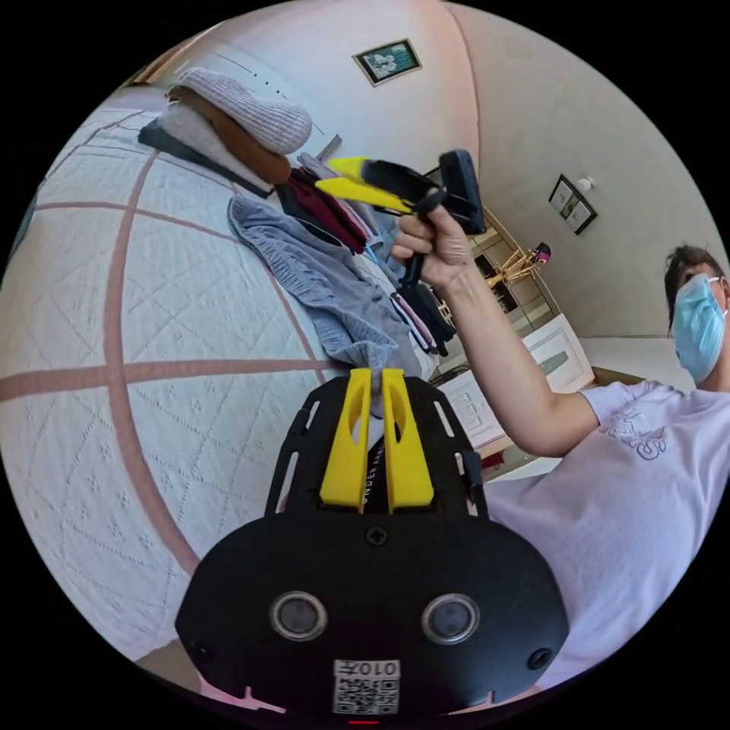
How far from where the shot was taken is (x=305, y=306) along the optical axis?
0.317 m

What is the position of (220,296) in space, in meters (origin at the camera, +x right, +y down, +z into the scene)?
(-0.154, -0.081, 0.184)

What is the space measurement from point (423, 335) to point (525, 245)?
433.6 centimetres

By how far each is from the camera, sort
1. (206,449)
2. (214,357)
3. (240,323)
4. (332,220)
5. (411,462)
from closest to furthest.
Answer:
(411,462), (206,449), (214,357), (240,323), (332,220)

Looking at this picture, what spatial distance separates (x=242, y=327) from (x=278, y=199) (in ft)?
2.020

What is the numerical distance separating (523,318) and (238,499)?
5099mm

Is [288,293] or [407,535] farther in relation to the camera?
[288,293]

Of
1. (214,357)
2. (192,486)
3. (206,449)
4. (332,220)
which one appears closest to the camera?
(192,486)

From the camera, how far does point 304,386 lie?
0.234 m

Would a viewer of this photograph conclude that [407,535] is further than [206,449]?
No

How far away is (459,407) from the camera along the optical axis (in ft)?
8.915

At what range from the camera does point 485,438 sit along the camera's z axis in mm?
2610

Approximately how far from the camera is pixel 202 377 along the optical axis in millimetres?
136

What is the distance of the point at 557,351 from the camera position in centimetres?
215.6

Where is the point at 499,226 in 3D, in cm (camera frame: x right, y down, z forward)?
(289.0, -321.7, 348.2)

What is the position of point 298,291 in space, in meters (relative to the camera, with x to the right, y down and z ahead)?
(-0.106, -0.125, 0.305)

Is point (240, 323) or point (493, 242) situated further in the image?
point (493, 242)

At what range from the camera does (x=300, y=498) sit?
6.1 cm

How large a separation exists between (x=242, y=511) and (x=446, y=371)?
4.550 metres

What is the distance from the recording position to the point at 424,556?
0.134 ft

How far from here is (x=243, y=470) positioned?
0.132 meters

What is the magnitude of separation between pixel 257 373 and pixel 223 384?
0.038 metres

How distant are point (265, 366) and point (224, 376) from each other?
0.049 metres
